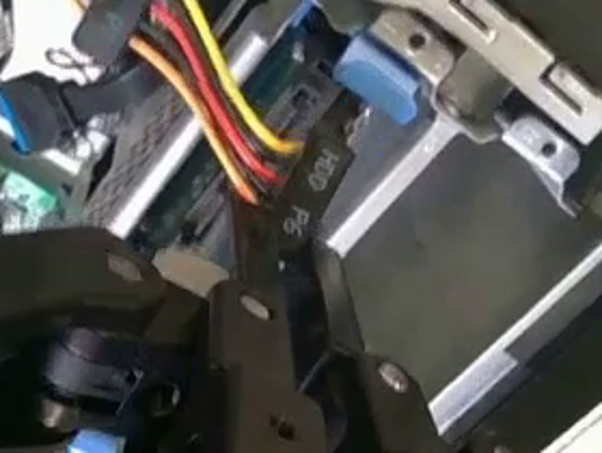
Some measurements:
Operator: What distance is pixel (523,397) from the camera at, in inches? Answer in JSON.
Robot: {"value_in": 7.4}
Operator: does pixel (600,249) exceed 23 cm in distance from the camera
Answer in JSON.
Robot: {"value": false}
